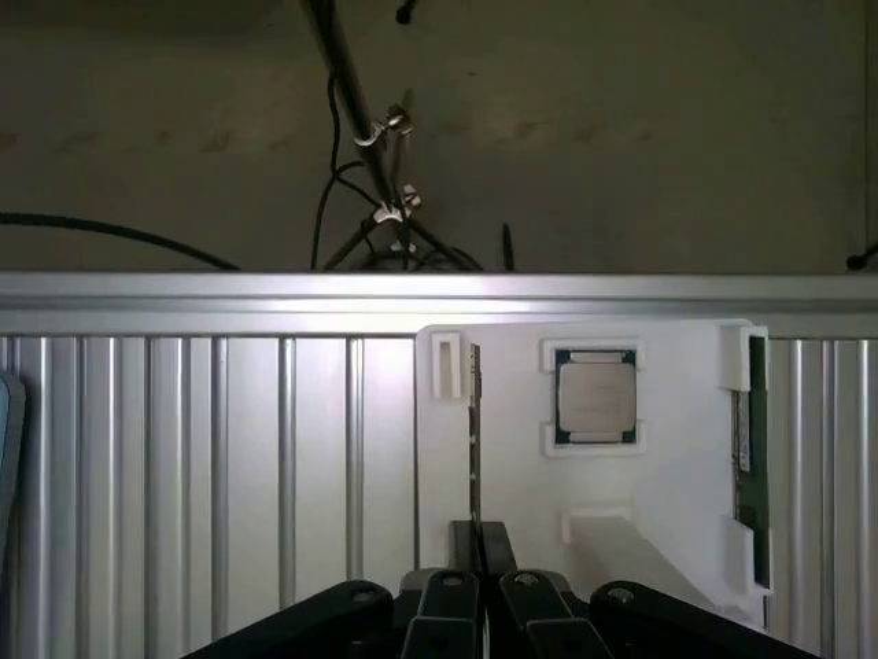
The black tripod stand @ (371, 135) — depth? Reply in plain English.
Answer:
It's 48.5 cm away.
